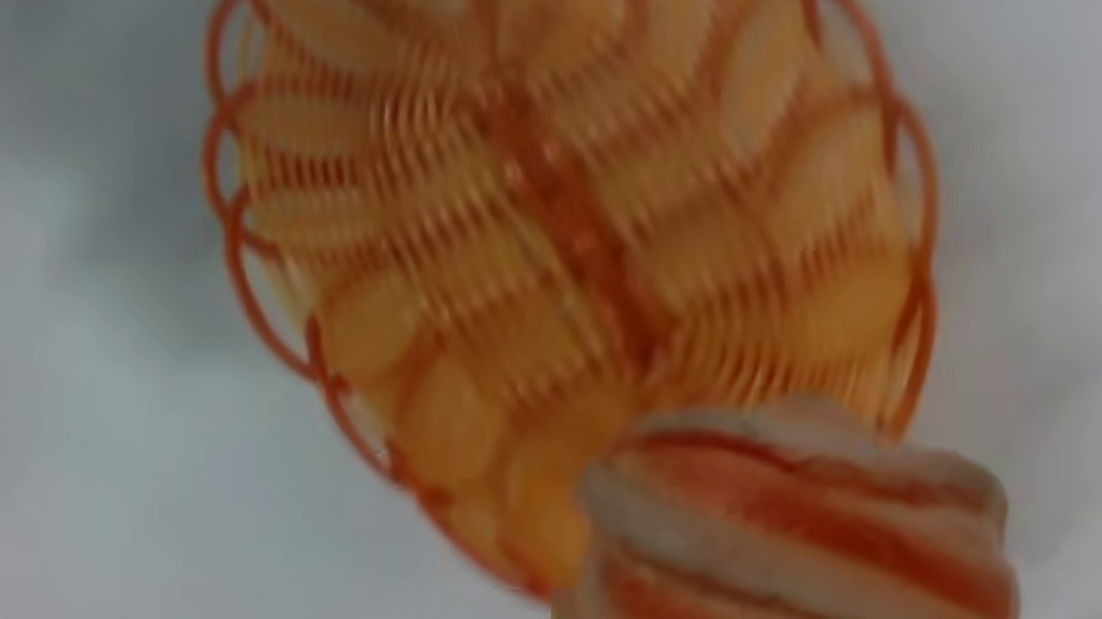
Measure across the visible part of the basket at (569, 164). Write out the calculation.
Actual size ~ 16.6 cm
Edge pixels: (242, 299), (868, 20)
Size in the image = sqrt((868 - 242)**2 + (299 - 20)**2) = 685 px
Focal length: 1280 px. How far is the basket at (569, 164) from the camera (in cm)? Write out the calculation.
Depth = focal length * actual size / size in the image = 1280 * 16.6 / 685 = 31.0 cm
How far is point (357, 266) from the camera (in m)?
0.292
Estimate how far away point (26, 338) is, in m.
0.344
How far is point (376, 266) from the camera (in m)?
0.296
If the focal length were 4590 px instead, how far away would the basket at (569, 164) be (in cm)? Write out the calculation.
Depth = focal length * actual size / size in the image = 4590 * 16.6 / 685 = 111.2 cm
